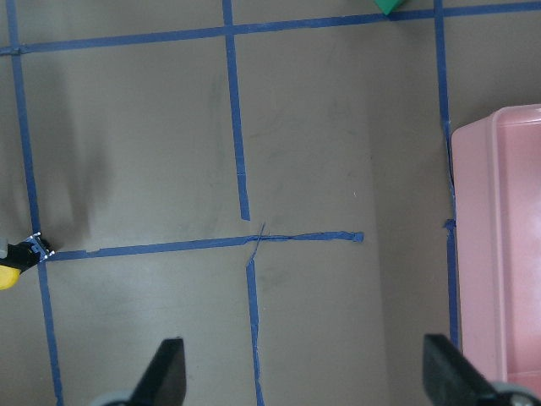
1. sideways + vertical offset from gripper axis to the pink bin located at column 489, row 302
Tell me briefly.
It's 0.203 m to the right and 0.061 m down.
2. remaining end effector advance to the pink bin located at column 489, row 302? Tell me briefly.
0.223 m ahead.
